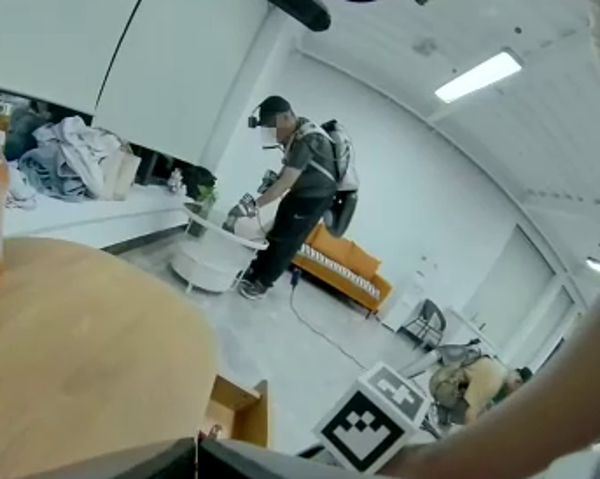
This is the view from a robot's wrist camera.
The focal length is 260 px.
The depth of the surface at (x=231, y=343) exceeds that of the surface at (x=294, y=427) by 0.30 m.
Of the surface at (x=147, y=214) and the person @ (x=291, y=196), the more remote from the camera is the person @ (x=291, y=196).
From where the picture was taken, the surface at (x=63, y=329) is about 0.24 m away.
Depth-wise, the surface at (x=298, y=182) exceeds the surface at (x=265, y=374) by 0.69 m.
